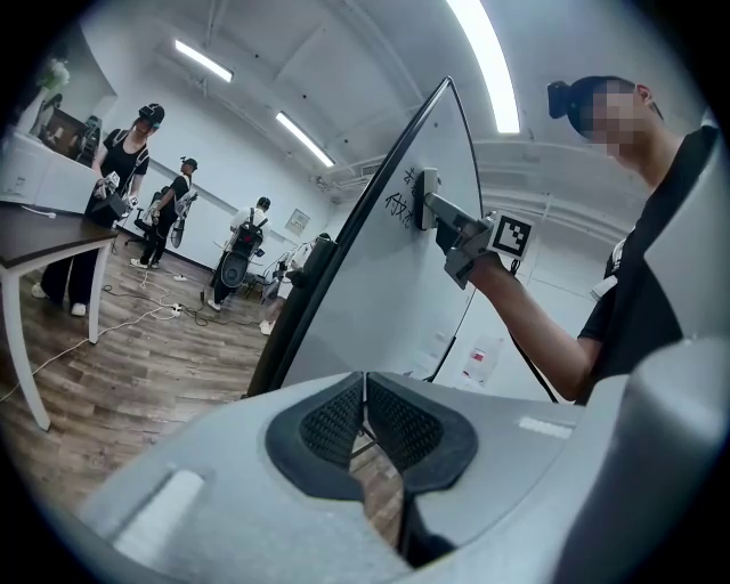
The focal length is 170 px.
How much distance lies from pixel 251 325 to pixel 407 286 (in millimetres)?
2736

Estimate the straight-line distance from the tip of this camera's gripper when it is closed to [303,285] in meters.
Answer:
0.15

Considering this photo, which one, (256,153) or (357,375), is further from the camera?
(256,153)

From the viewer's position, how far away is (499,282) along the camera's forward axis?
0.808 ft

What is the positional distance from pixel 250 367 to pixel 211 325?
0.83 m

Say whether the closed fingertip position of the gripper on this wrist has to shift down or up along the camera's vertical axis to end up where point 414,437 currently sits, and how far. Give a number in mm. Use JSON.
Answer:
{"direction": "down", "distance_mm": 17}

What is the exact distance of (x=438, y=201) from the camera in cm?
25.8

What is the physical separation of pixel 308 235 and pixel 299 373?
14.653 ft

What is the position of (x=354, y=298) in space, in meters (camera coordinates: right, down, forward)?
(-0.022, 0.014, 0.301)

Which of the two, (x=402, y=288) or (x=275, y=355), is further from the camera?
(x=402, y=288)

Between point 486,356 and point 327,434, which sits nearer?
point 327,434

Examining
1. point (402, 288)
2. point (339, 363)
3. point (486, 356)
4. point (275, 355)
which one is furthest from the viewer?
point (486, 356)

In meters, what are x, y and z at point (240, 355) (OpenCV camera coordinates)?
(-1.402, 0.723, 1.592)

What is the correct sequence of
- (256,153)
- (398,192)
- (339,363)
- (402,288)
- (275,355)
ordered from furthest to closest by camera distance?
1. (256,153)
2. (402,288)
3. (339,363)
4. (398,192)
5. (275,355)

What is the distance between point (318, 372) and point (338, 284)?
0.572 ft

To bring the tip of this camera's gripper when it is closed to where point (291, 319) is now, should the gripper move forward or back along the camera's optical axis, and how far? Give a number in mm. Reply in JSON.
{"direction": "forward", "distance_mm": 110}

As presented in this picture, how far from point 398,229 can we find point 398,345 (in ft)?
1.15

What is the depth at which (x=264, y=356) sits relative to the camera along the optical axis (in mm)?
222

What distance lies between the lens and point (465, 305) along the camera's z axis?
3.847ft

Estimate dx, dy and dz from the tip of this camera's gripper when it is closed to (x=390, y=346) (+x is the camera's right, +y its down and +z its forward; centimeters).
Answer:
(6.0, 10.7, 36.7)

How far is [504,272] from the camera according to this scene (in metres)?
0.24

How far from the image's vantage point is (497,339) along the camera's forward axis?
63.73 inches

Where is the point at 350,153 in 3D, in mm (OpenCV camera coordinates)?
(-306, -2622, 2781)

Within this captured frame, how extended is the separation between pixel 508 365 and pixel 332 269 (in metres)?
2.17

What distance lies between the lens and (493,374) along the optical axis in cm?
151.4

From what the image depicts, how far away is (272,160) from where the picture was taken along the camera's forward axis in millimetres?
3010

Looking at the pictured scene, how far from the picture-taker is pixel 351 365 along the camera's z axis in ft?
1.22
